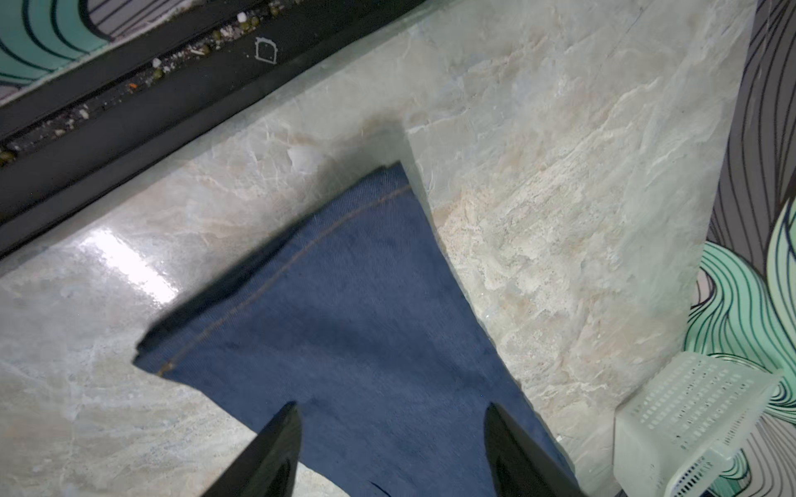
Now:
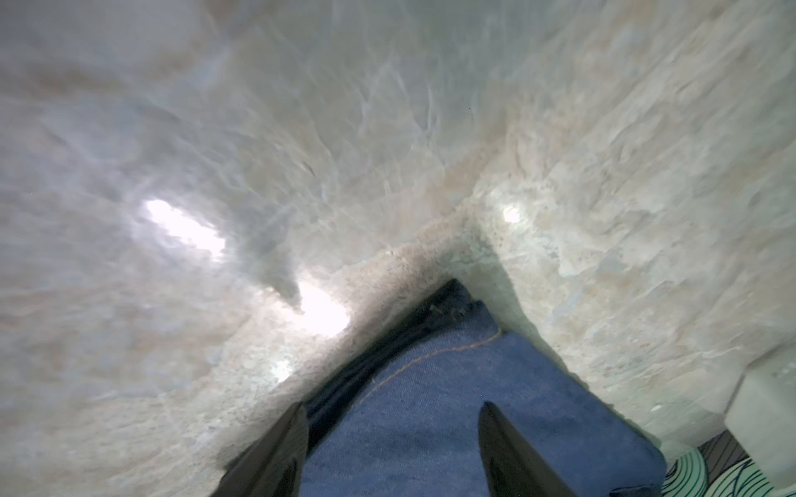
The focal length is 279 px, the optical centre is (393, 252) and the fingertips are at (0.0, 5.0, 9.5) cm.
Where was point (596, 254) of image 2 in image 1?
[504, 278]
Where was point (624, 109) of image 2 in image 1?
[511, 200]
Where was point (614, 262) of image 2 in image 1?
[514, 286]
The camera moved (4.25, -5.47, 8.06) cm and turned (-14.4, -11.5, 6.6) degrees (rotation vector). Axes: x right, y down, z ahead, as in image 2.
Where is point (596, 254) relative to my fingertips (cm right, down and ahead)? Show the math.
Match in image 1: (504, 278)
Lens distortion: small
Without the rotation = (504, 278) rotated by (14.4, 11.5, -6.6) degrees = (576, 188)
Shift in y = 188 - 254 = -66 px
Pixels from centre = 188 - 252 = -64 px
Depth = (focal length * move down - pixels from centre * move ahead) / shift = (279 * (-5.47) - (-64) * 8.06) / (-66) = (-1526.13 - (-515.84)) / (-66) = -1010.29 / (-66) = 15.3 cm
Right of the camera = (x - centre x) * depth / focal length = (596 - 393) * 15.3 / 279 = 11.1 cm
Down from the camera = (y - centre y) * depth / focal length = (254 - 252) * 15.3 / 279 = 0.1 cm
Offset = (right, down, depth) - fingertips = (11.1, 0.1, 15.3) - (0.0, 5.0, 9.5) = (11.1, -4.9, 5.8) cm
Between the fingers? no
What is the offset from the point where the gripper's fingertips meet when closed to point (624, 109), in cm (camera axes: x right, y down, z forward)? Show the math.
Match in image 1: (511, 200)
Lens distortion: small
Without the rotation = (511, 200) rotated by (14.4, 11.5, -6.6) degrees = (587, 90)
Shift in x = 587 - 624 = -37 px
Pixels from centre = 587 - 393 = 194 px
Depth = (focal length * move right - pixels from centre * move ahead) / shift = (279 * 4.25 - 194 * 8.06) / (-37) = (1185.75 - 1563.64) / (-37) = -377.89 / (-37) = 10.2 cm
Right of the camera ~ 8.5 cm
Down from the camera ~ -4.9 cm
Offset = (right, down, depth) - fingertips = (8.5, -4.9, 10.2) - (0.0, 5.0, 9.5) = (8.5, -9.9, 0.7) cm
Between the fingers? no
